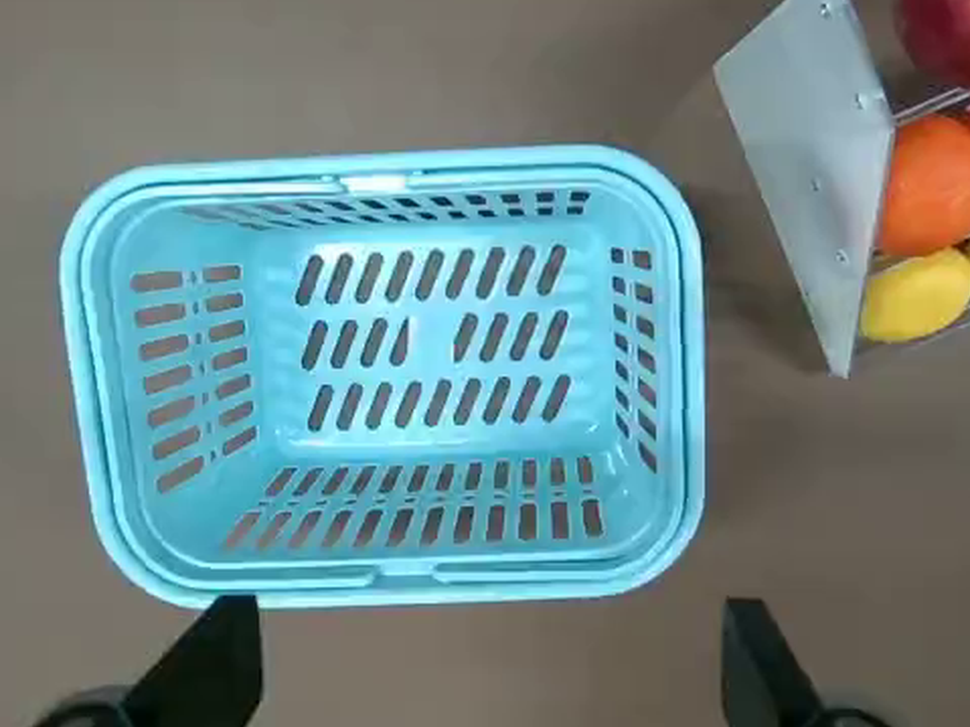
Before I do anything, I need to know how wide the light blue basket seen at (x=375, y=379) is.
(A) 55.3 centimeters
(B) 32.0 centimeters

B

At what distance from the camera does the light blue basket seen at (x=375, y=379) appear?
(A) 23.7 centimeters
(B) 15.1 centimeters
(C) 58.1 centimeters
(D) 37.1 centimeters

C

